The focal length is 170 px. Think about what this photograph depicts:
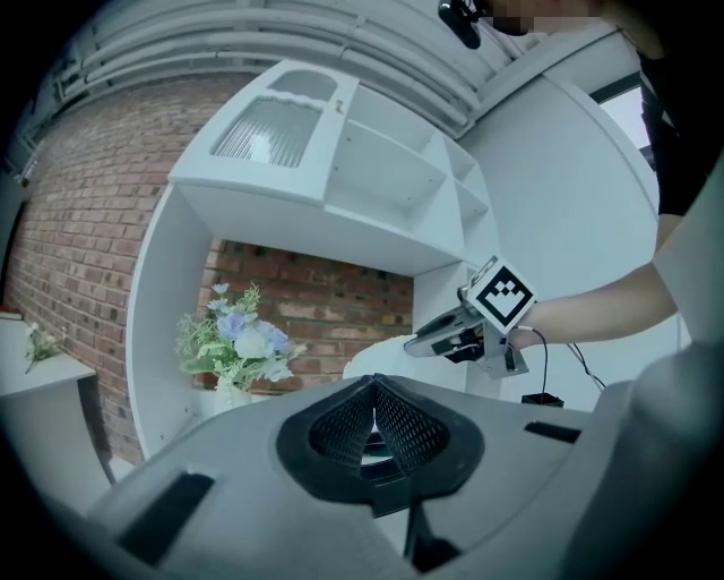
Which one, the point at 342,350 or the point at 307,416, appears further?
the point at 342,350

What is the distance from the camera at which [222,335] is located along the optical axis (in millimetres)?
166

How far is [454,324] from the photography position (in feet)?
0.705

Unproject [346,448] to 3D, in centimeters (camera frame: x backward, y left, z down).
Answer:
(-7.0, 1.0, 8.2)

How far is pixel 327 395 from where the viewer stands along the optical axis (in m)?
0.080

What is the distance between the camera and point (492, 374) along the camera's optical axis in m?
0.194

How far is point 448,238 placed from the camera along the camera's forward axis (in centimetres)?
48.4

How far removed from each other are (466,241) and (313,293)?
690mm

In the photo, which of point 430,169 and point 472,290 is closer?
point 472,290

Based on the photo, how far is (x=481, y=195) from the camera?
2.105 ft

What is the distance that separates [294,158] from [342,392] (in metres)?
0.362

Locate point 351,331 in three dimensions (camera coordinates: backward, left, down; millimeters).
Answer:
(-579, 50, 144)

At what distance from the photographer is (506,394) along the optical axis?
0.605 m

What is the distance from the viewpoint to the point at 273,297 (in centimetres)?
48.9

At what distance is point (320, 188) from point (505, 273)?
0.299m

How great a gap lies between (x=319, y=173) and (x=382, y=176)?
14.05 inches

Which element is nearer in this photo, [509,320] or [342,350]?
[509,320]

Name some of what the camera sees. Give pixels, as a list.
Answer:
- tissue (379, 354)
